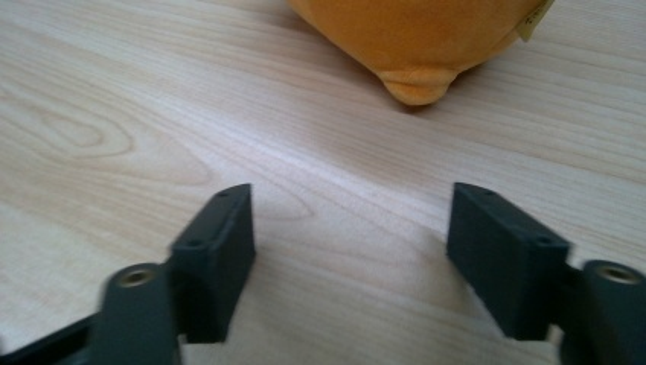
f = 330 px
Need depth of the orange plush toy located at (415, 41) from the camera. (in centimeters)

11.0 cm

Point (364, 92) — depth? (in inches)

5.6 in

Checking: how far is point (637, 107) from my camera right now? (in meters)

0.135 m

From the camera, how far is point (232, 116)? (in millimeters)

136 mm

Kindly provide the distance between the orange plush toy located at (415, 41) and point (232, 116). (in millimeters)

75 mm

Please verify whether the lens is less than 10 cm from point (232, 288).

yes

